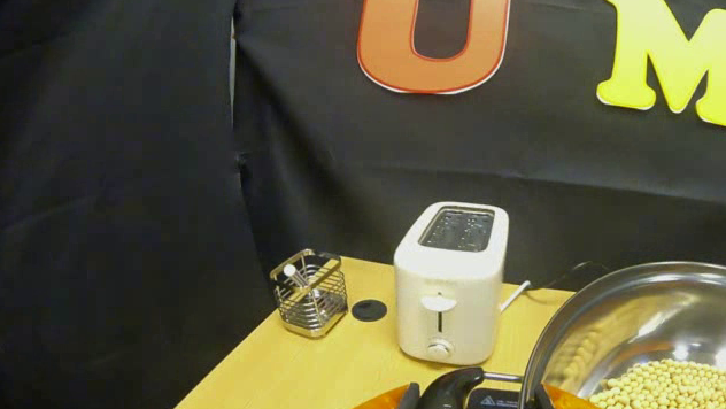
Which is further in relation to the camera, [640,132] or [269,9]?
[269,9]

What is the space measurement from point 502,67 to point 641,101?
25.9 centimetres

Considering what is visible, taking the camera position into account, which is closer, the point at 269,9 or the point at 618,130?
the point at 618,130

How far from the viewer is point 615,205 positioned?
0.528m

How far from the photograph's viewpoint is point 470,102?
585 millimetres

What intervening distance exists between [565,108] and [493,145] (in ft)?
0.481

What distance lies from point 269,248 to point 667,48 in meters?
0.925

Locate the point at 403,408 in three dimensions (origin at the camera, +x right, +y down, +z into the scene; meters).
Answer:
(0.009, 0.083, 0.114)

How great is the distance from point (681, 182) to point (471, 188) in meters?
0.397

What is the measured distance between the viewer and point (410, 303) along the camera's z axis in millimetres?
366

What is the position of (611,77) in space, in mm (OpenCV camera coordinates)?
(402, -264, 489)

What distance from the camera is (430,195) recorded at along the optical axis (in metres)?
0.645

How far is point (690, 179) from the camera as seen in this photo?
18.10 inches

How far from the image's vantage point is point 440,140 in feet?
2.026

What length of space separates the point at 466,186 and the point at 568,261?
24.7 cm

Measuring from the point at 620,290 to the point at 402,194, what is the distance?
0.506 metres

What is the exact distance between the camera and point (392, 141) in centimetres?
64.5

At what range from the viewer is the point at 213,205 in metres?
0.700

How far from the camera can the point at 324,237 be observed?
75.3 centimetres

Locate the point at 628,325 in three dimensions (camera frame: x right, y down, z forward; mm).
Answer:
(159, 86, 170)

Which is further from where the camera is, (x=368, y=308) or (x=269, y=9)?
(x=269, y=9)
